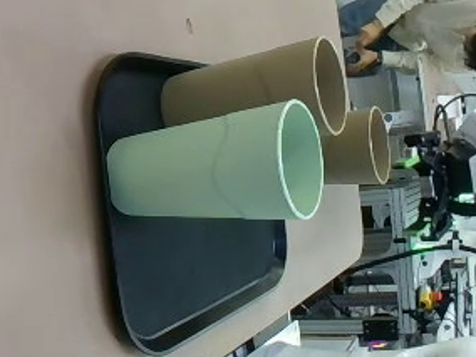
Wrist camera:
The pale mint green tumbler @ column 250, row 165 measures 7.2 cm across.
